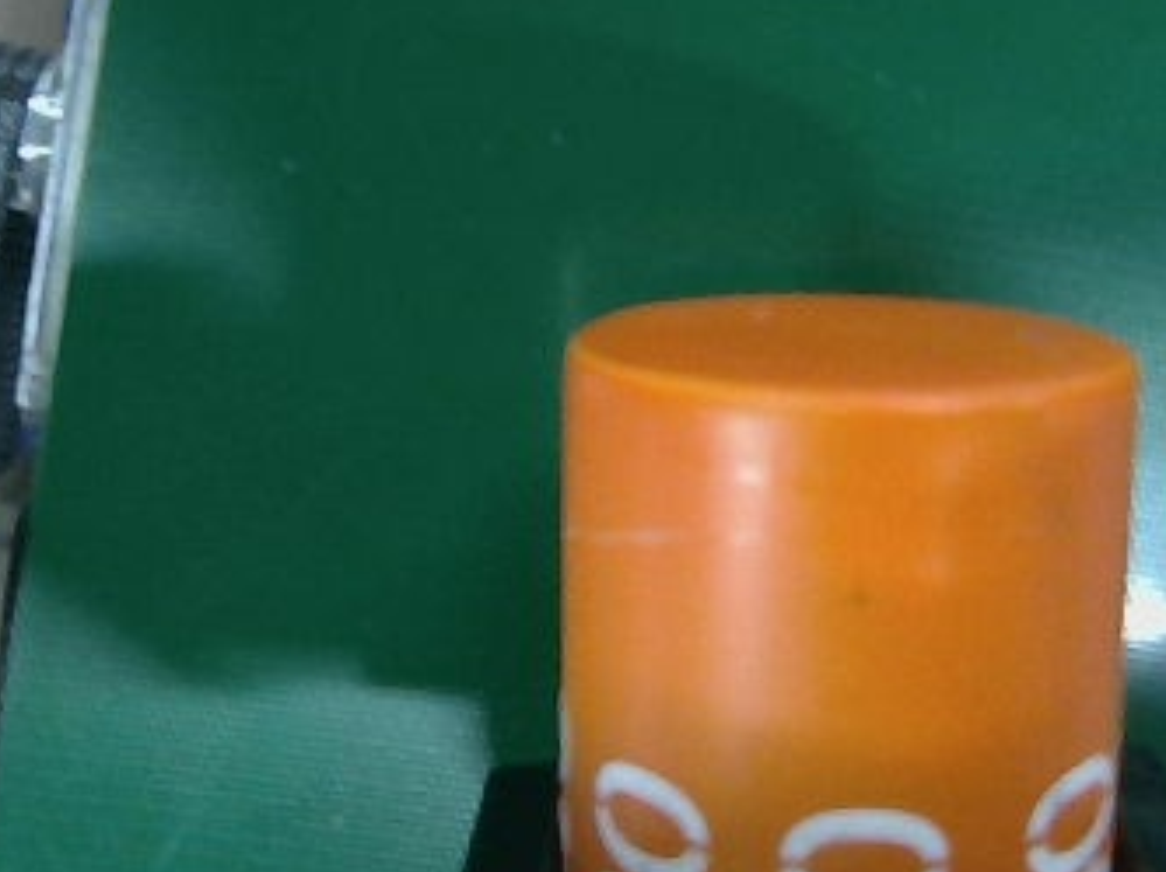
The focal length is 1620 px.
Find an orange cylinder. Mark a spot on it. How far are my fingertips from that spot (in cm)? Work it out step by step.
Where the fingertips would meet: pixel (815, 851), depth ≈ 16.0 cm
Orange cylinder: pixel (845, 509), depth ≈ 11.5 cm
Ahead = object depth - fingertip depth = 11.5 - 16.0 = -4.5 cm
Right of the fingertips ≈ -0.1 cm
Down from the fingertips ≈ -4.0 cm
Straight-line distance = √(ahead² + right² + down²) = √((-4.5)² + (-0.1)² + (-4.0)²) = 6.0 cm
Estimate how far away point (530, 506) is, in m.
0.167
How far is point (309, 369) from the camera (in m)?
0.163
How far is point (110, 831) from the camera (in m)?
0.169
